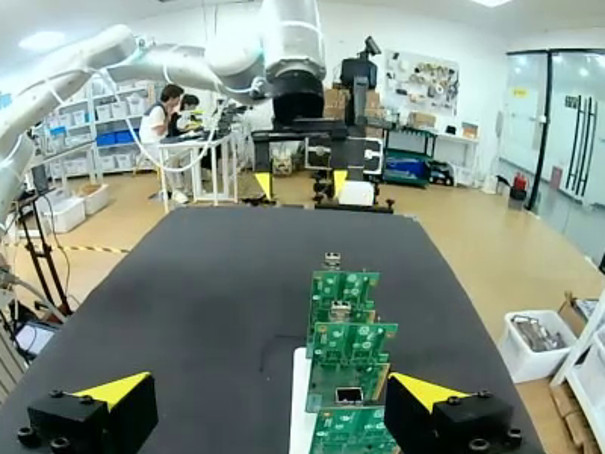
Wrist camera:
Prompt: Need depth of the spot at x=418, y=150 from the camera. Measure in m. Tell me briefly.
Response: 4.1m, roughly.

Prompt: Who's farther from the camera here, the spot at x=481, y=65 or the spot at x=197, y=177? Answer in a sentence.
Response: The spot at x=481, y=65 is the farther one.

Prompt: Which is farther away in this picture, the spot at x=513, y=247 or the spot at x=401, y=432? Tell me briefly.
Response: The spot at x=513, y=247, I'd say.

